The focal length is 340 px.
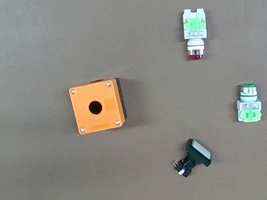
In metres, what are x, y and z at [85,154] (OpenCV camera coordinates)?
(-0.085, 0.098, 0.640)

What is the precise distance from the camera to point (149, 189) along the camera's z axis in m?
0.636

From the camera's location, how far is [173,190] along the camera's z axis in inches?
24.82

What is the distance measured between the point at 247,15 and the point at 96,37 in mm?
264

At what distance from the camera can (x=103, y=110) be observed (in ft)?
1.842

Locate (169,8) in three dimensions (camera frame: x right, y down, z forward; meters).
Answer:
(0.061, -0.157, 0.582)

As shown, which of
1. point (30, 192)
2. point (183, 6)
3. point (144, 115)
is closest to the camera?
point (183, 6)

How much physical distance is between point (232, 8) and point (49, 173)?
44.3 cm

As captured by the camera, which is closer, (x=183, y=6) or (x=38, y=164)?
(x=183, y=6)

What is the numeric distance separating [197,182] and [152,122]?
0.454 ft

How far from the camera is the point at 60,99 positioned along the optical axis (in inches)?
24.78

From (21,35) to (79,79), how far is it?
124 mm

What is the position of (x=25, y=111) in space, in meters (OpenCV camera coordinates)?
(-0.191, 0.019, 0.640)

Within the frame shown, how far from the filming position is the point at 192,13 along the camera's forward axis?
56.2cm

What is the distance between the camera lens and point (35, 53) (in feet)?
2.040

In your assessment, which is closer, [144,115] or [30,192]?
[144,115]

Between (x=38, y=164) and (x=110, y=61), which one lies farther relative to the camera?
(x=38, y=164)

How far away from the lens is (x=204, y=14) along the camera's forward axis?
557 mm

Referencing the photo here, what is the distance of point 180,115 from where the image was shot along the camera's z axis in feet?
1.993

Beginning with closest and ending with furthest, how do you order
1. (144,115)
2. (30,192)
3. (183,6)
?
(183,6) < (144,115) < (30,192)

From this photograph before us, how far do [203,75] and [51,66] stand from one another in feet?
0.873

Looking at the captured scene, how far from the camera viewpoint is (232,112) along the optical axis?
1.953ft

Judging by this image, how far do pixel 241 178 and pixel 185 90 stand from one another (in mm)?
192
